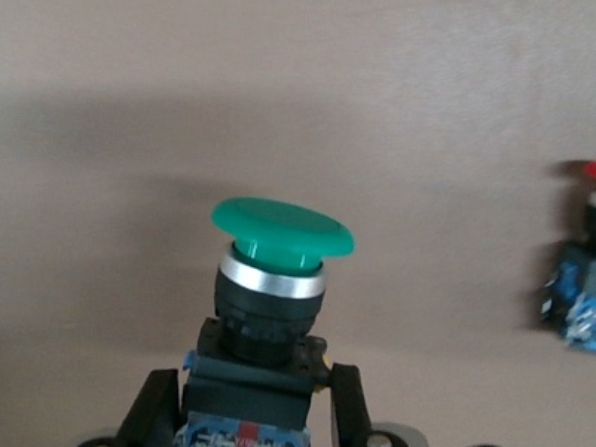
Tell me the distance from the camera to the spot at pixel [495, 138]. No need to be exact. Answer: About 0.25 meters.
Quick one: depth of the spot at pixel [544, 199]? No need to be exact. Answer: Approximately 0.25 meters.
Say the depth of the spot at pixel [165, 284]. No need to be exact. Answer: Roughly 0.26 meters from the viewpoint.
